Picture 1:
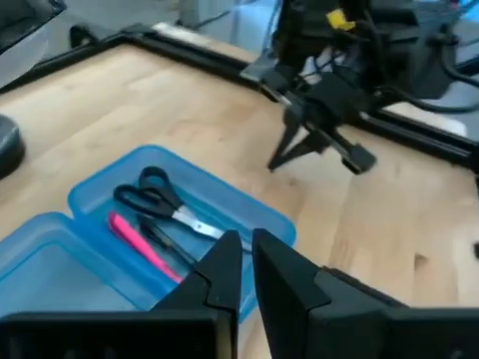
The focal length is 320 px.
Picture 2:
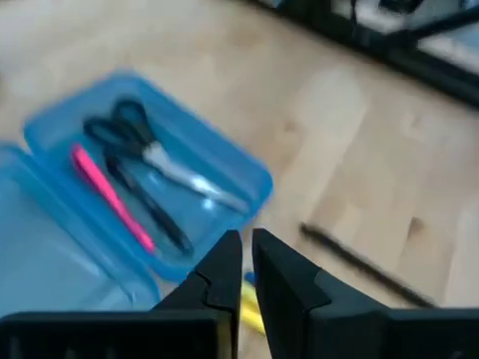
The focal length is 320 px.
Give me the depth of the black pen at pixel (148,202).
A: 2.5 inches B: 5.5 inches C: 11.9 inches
C
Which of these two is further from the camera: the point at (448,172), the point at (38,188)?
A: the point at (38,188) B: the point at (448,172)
B
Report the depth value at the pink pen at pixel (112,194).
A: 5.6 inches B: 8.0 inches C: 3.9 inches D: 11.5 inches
D
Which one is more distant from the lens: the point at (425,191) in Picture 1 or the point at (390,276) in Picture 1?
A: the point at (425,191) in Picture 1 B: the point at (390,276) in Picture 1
A
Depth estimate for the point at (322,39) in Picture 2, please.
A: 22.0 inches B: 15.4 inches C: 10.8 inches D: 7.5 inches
A
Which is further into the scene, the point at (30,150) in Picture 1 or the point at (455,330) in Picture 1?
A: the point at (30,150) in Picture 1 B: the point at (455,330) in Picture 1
A
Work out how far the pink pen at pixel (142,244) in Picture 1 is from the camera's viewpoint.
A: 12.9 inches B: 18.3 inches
A
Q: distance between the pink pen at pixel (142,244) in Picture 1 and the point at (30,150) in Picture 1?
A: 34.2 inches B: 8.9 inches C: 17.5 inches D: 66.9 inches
B
